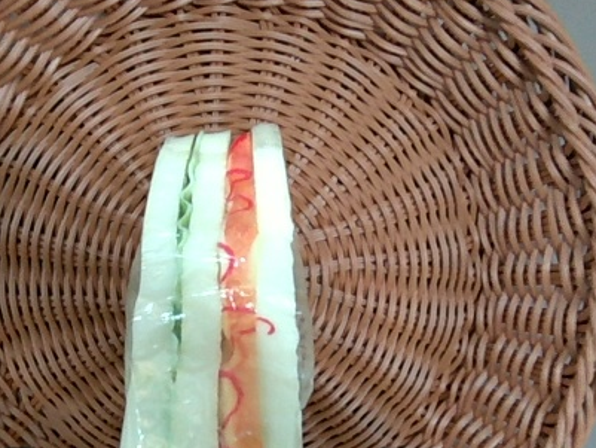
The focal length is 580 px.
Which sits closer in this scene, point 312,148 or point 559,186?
point 559,186

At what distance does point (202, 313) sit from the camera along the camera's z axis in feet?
0.547

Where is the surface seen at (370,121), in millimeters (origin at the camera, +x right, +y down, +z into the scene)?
(30, -42, 247)

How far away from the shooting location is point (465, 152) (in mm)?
251

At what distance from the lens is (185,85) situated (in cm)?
23.9

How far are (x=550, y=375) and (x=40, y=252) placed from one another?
0.697 feet

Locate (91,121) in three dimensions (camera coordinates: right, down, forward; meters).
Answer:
(-0.086, -0.042, 0.237)

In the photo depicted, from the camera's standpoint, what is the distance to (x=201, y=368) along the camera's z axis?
15.6 centimetres

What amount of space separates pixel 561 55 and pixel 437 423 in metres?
0.154

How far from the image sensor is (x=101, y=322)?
0.786 ft

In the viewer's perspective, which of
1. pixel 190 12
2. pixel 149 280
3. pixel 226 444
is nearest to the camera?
pixel 226 444

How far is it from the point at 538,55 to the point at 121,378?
0.205 meters

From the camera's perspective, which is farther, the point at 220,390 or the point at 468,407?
the point at 468,407

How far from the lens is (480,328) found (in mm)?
255

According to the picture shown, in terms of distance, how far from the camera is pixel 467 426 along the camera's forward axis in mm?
245

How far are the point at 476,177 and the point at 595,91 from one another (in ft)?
0.185

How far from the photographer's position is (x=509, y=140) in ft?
0.767

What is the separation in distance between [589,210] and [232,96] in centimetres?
14.2

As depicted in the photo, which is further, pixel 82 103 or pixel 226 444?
pixel 82 103

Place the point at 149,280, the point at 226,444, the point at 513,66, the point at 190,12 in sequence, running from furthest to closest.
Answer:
the point at 190,12, the point at 513,66, the point at 149,280, the point at 226,444

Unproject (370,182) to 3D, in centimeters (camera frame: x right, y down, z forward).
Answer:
(3.0, -1.7, 24.8)

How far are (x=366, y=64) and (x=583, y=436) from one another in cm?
16.7

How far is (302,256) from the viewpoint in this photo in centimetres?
24.7
